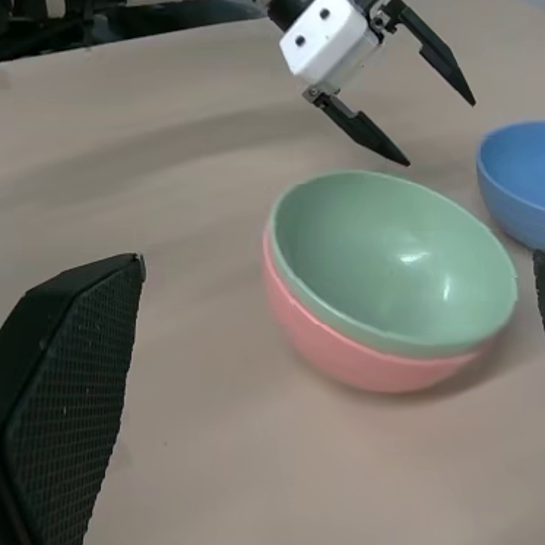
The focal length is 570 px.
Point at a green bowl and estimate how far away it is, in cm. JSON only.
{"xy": [379, 254], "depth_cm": 35.1}
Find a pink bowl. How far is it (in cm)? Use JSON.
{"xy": [367, 368], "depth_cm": 26.2}
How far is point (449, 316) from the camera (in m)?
0.308
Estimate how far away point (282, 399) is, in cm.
30.1
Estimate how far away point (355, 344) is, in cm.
25.2
